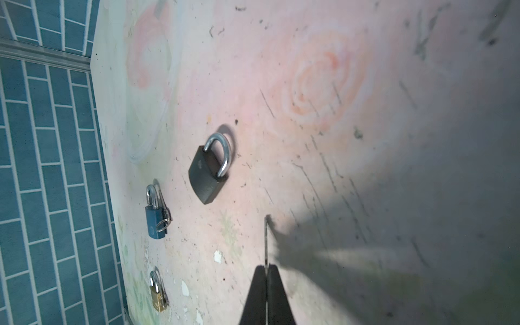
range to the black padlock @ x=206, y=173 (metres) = 0.129
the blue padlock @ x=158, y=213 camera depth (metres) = 0.224
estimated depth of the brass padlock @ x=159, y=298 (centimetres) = 26.8
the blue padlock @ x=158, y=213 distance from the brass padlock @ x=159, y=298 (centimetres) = 13.6
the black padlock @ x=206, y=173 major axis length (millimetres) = 49
